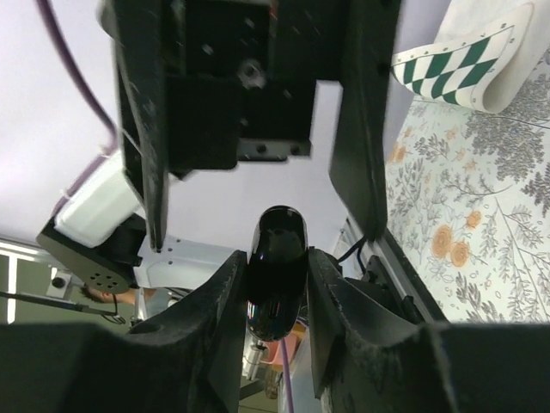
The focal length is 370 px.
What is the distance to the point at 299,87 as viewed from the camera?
206 millimetres

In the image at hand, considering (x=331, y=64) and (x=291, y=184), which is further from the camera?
(x=291, y=184)

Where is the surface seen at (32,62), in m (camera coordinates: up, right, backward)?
(0.263, -0.443, -0.679)

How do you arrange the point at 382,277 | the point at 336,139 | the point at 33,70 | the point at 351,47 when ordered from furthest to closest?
the point at 33,70, the point at 382,277, the point at 336,139, the point at 351,47

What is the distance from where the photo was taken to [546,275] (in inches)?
11.01

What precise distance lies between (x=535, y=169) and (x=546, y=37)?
13.4 cm

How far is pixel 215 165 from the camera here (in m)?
0.21

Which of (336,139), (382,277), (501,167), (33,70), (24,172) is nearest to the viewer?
(336,139)

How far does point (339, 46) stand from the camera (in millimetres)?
188

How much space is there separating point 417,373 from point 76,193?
414mm

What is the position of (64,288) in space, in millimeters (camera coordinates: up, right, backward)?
(-180, -463, -814)

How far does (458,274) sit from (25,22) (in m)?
0.79

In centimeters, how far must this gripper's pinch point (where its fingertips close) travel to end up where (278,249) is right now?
1.4

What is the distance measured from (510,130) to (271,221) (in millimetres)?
330

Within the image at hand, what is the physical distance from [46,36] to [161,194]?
70.1 cm

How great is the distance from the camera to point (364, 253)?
65.4 centimetres

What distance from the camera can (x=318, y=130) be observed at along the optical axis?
731 mm

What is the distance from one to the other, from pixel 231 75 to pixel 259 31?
0.03 metres

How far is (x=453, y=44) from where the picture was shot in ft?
1.67

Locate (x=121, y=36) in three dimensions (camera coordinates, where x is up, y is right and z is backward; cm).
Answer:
(6.8, -6.1, -14.9)

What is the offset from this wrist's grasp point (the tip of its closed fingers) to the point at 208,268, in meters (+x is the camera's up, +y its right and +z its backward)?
(-0.056, -0.084, -0.312)

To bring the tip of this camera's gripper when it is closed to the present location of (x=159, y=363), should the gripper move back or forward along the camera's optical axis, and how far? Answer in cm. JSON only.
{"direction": "back", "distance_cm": 10.3}

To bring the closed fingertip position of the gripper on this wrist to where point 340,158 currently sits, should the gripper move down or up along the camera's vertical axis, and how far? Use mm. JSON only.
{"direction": "up", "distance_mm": 45}

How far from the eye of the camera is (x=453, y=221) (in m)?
0.42

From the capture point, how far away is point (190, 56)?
18.5cm

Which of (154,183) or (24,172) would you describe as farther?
(24,172)

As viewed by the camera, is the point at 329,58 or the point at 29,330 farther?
the point at 329,58
